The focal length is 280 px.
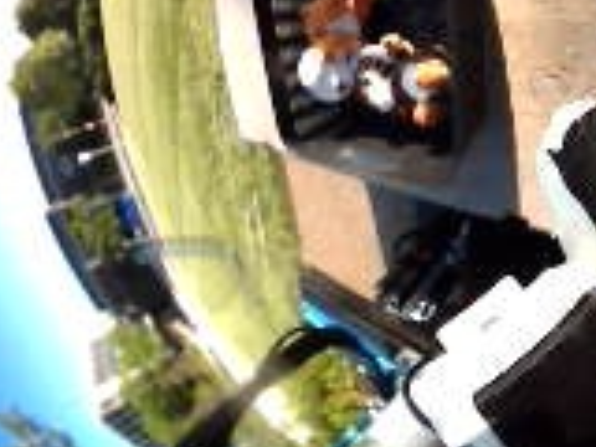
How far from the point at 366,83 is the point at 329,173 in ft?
3.77

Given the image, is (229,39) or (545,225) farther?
(229,39)

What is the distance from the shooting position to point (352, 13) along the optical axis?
0.32m

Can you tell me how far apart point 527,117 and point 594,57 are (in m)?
0.11

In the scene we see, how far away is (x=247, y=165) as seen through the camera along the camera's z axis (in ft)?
7.20

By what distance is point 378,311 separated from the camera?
0.47 metres

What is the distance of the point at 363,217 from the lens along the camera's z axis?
57.67 inches

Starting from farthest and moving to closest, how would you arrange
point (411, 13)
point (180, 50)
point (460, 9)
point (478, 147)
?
point (180, 50) → point (478, 147) → point (411, 13) → point (460, 9)

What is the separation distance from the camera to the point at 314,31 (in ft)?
1.11

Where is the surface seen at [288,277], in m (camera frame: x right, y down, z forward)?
(-0.090, 0.493, 2.657)

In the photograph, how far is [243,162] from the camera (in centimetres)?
221.5

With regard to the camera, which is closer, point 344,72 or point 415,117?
point 415,117

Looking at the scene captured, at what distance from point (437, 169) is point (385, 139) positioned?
12.6 centimetres

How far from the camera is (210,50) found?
1.84m

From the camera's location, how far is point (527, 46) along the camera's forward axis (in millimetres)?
210

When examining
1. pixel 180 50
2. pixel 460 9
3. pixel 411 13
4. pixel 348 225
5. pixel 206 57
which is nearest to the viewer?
pixel 460 9

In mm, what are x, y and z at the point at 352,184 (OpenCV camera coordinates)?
(266, -189, 1391)

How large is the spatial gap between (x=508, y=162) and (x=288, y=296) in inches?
108.67

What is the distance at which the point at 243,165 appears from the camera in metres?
2.25

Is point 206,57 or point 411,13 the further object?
point 206,57

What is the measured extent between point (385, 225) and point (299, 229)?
80.7cm

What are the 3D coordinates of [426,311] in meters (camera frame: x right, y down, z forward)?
(0.288, 0.219, 0.630)
